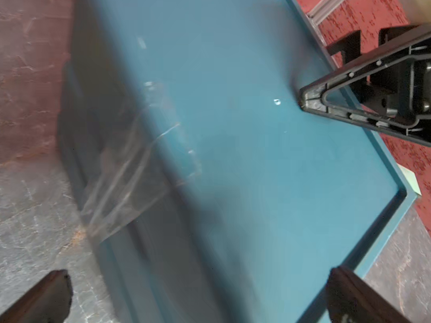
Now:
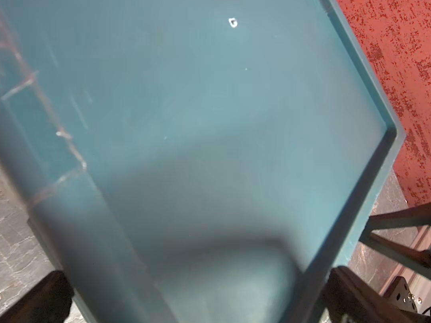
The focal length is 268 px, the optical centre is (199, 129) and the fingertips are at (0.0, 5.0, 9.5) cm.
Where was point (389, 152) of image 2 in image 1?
[399, 207]
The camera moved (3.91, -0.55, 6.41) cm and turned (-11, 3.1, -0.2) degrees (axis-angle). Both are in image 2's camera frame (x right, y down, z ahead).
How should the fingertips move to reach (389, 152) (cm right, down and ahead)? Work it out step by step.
Match in image 1: (399, 207)
Lens distortion: small, but non-square pixels can throw off triangulation
Depth by eye ~ 16.3 cm
Right of the camera = (x - centre x) * depth / focal length = (389 - 199) * 16.3 / 268 = 11.6 cm
Down from the camera = (y - centre y) * depth / focal length = (152 - 129) * 16.3 / 268 = 1.4 cm
Offset = (right, down, depth) - fingertips = (11.6, 1.4, 16.3) - (0.0, 5.0, 9.5) = (11.6, -3.6, 6.8) cm
Is that point where the fingertips would close? no
